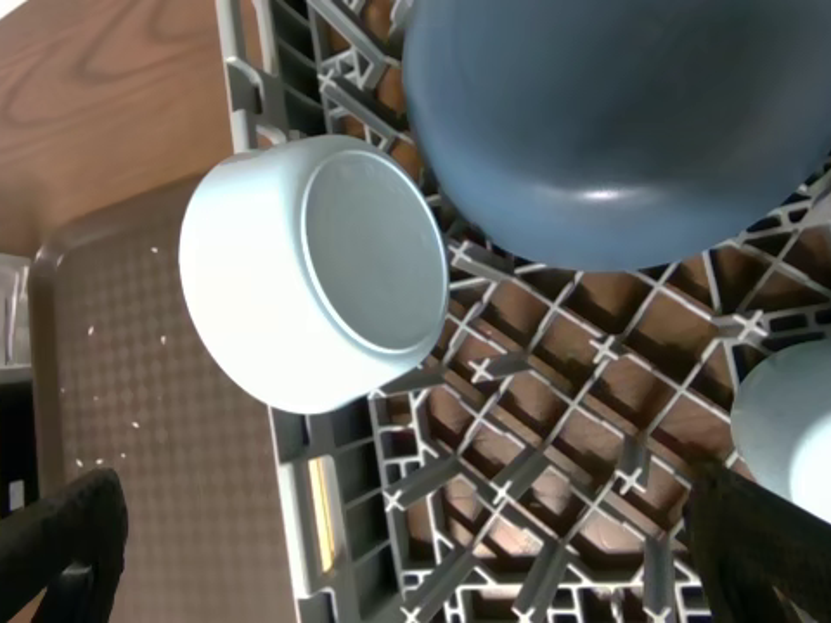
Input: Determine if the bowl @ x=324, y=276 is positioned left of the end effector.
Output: yes
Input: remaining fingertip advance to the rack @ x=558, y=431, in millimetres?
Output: approximately 186 millimetres
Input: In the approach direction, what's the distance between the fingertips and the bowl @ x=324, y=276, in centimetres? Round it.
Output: approximately 10 centimetres
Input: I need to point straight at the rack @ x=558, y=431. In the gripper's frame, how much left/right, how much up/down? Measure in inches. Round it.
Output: 3 inches right / 5 inches down
